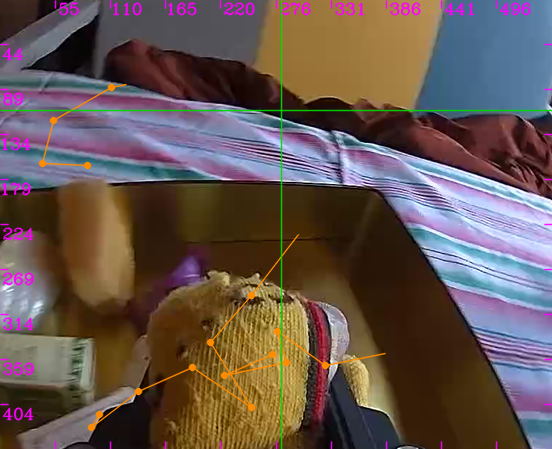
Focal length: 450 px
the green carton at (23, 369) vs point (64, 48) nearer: The green carton at (23, 369).
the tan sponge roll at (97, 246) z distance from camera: 225 millimetres.
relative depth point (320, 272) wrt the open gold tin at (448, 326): 71 millimetres.
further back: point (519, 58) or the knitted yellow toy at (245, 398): Point (519, 58).
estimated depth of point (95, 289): 226 millimetres.
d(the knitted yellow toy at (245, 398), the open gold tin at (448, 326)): 198 millimetres.
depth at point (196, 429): 82 millimetres.
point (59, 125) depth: 402 millimetres.
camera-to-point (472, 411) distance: 222 millimetres.
